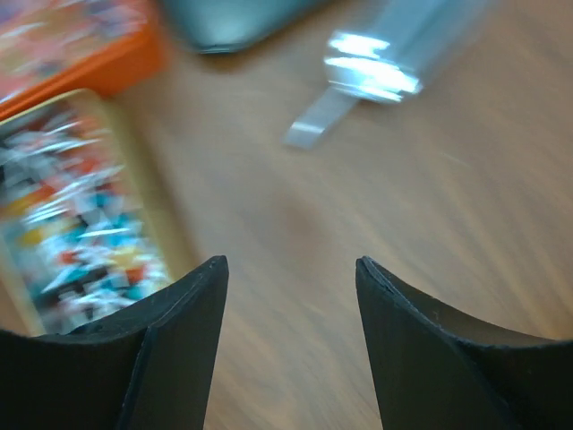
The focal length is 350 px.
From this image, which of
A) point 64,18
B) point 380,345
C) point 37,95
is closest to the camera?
point 380,345

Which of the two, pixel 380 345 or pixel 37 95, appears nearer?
pixel 380 345

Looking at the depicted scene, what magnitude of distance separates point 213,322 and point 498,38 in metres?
0.331

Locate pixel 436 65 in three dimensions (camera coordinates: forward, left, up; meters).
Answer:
(0.302, -0.124, 0.134)

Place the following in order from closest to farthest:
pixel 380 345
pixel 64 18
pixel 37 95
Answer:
pixel 380 345 → pixel 37 95 → pixel 64 18

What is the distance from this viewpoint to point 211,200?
0.315m

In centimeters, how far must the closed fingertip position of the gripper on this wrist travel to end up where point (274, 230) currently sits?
16.6

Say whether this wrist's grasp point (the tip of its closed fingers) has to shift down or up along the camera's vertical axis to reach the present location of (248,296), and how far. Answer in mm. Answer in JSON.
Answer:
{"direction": "down", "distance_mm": 50}

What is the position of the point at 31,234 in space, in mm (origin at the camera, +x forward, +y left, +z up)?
(306, 231, -12)

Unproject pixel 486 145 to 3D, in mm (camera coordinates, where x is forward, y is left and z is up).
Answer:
(305, -169, 65)

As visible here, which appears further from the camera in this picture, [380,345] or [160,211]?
[160,211]

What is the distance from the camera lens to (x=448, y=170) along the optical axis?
30.8 centimetres

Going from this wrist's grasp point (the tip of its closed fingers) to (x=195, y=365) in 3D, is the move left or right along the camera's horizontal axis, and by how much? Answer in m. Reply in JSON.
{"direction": "left", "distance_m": 0.027}

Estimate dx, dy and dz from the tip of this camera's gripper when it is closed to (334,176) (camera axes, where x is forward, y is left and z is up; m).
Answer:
(0.161, -0.037, 0.057)

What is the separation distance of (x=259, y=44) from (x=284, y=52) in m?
0.023

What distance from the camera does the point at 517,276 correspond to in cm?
31.2

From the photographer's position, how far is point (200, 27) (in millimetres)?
305

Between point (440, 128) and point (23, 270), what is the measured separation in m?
0.392

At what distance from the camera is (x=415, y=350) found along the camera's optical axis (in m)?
0.078

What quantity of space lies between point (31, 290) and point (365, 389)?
12.40 inches

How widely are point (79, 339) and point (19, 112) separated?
0.289 meters

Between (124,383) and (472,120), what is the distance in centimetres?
32.7

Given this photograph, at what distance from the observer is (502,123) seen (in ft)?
0.996

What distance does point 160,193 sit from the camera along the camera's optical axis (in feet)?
1.036

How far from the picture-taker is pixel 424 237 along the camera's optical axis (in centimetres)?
31.2

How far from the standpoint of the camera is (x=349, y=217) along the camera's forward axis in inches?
12.30

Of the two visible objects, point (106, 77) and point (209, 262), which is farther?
point (106, 77)
